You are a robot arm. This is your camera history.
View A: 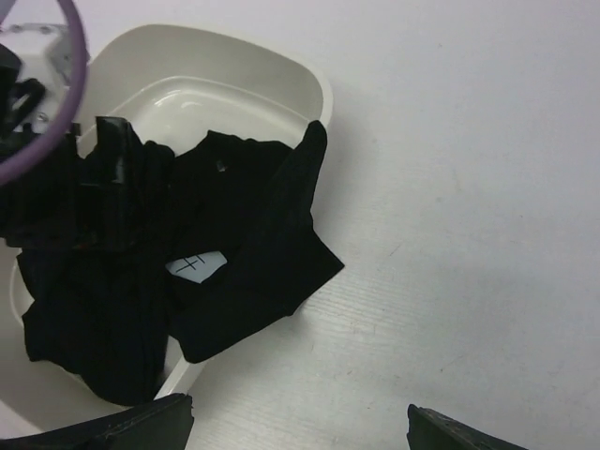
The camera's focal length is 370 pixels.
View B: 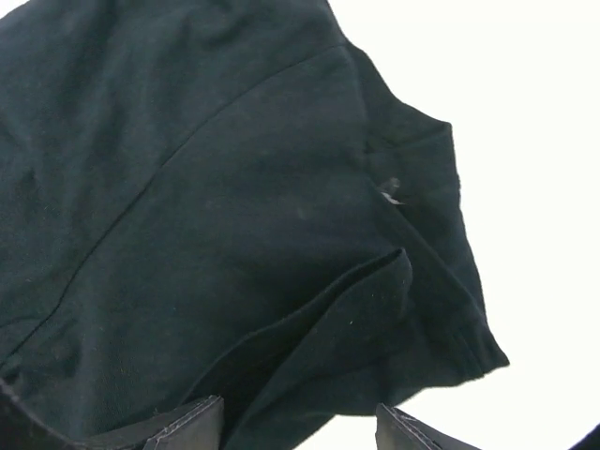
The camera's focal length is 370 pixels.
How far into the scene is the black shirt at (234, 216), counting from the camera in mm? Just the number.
170

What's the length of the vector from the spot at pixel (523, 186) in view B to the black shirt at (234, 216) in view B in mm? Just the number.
150

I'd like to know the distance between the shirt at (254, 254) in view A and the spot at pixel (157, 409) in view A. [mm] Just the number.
173

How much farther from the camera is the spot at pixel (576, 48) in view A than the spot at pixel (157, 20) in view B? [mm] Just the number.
152

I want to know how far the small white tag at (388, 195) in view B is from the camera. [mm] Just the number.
182

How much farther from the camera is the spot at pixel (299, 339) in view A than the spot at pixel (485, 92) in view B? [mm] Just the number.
122

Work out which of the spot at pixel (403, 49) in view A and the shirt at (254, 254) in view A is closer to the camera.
shirt at (254, 254) in view A

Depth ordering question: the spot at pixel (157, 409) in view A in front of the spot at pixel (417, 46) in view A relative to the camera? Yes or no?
Yes.

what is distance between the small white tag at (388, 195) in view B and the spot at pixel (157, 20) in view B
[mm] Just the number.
136

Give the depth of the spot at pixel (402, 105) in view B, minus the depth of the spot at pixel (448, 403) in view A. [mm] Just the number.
-84

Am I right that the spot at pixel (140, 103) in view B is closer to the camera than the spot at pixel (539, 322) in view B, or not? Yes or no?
Yes.

